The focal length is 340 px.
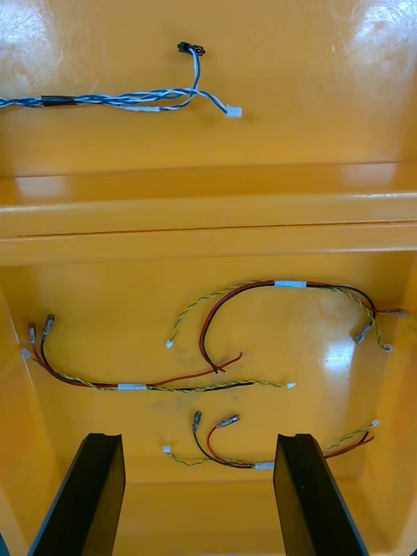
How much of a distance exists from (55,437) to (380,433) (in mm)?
296

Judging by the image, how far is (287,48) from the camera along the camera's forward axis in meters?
0.188

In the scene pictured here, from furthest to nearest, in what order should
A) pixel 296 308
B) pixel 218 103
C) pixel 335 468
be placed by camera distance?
pixel 335 468
pixel 296 308
pixel 218 103

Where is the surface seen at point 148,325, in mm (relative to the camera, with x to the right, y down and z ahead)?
(-40, 36, 263)

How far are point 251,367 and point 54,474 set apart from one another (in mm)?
222

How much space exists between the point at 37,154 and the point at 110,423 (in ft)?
0.754

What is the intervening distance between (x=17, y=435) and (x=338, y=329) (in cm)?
26.8

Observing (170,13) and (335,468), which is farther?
(335,468)

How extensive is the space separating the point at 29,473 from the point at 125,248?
0.238 metres

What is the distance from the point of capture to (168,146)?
209 mm

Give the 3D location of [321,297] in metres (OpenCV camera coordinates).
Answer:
(0.090, 0.015, 0.255)

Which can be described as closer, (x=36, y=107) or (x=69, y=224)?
(x=69, y=224)

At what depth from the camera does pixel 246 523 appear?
0.313 metres

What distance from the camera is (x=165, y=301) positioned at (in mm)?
254

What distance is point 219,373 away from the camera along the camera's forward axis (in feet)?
0.930

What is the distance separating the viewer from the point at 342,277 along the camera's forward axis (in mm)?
248

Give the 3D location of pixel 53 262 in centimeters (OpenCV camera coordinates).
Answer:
(-7.5, -0.8, 17.3)

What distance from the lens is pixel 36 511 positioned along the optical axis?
0.966 feet

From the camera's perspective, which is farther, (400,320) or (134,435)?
(134,435)

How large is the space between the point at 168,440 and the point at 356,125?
29.5cm

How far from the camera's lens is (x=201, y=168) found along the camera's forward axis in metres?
0.213

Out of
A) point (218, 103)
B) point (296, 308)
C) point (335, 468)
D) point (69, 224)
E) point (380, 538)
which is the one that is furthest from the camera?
point (335, 468)

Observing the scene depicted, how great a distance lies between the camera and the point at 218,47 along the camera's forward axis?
0.613ft
